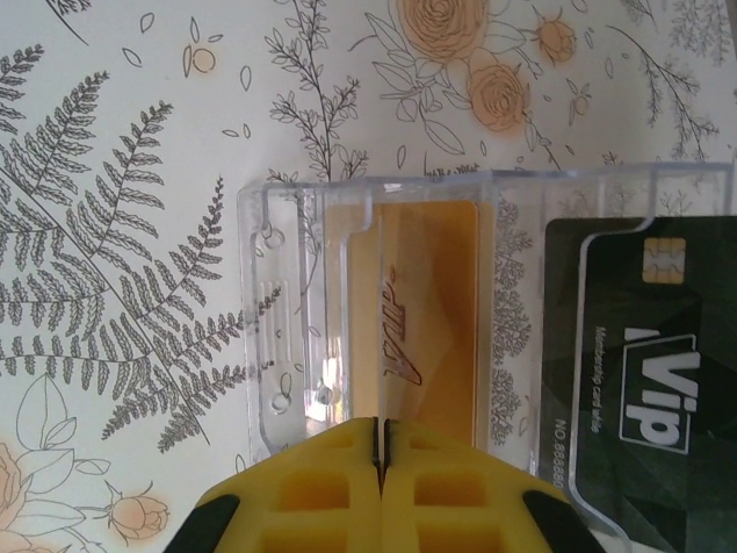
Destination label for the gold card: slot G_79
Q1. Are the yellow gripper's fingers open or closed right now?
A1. Closed, with the fingertips together

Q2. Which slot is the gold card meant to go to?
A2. The gold card is meant to go to slot G_79.

Q3. I'd like the distance from the camera to the spot at pixel (223, 215). Roughly is fine.
A3. 0.16 m

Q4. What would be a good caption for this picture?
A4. VIP cards on a botanical-print surface

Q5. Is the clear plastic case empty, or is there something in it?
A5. It isn't empty; there are cards in it.

